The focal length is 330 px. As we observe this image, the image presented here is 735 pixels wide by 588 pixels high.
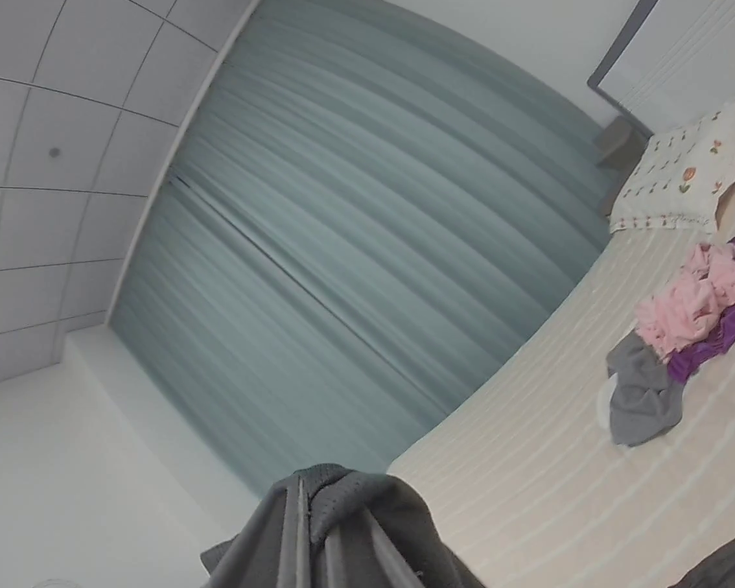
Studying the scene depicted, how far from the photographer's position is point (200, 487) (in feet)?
6.867

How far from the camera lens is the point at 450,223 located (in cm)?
173.2

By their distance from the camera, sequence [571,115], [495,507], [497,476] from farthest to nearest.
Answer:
[571,115], [497,476], [495,507]

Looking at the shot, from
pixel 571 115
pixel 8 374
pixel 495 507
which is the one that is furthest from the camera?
pixel 8 374

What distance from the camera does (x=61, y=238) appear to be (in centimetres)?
168.8

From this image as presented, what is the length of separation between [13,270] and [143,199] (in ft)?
3.582

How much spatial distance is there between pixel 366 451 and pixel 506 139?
1.956 m

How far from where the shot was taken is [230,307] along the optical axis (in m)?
2.161

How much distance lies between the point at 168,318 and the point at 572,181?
2.826 meters

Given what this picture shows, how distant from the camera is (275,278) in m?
2.037

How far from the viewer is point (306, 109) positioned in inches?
72.41

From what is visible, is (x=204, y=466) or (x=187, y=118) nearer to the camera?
(x=187, y=118)

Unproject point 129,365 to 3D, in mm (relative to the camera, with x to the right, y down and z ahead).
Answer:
(-2076, 628, 2452)

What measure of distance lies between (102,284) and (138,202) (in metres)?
0.812

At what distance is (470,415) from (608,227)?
1.162 meters

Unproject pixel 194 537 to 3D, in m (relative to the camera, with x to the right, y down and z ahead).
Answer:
(-1.276, 1.905, 1.999)

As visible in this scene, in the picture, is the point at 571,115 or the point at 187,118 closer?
the point at 571,115

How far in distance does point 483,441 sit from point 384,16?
2.168 m

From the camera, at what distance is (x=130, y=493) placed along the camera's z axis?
1911 mm

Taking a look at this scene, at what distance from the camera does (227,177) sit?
2.038 m

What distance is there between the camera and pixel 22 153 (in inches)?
44.74

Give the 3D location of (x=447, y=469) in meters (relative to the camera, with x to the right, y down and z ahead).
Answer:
(0.296, 0.602, 1.092)

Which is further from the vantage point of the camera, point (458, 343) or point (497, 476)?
point (458, 343)
